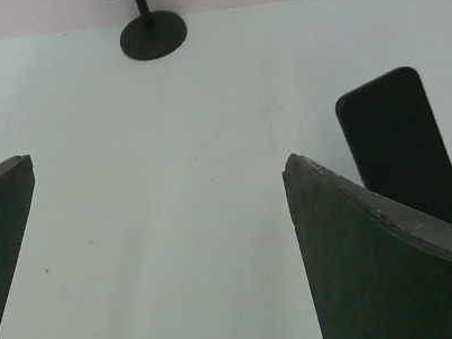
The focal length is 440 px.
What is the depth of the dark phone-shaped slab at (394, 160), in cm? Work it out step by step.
Actual span ≈ 7.0 cm
Opposite edges: (360, 174), (443, 143)
Span in the image = √((443 - 360)² + (174 - 143)²) = 89 px
Depth = focal length · actual span / span in the image = 440 · 7.0 / 89 = 34.6 cm
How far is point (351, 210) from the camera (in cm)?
10.0
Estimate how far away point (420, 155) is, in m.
0.337
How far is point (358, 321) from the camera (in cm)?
9.7
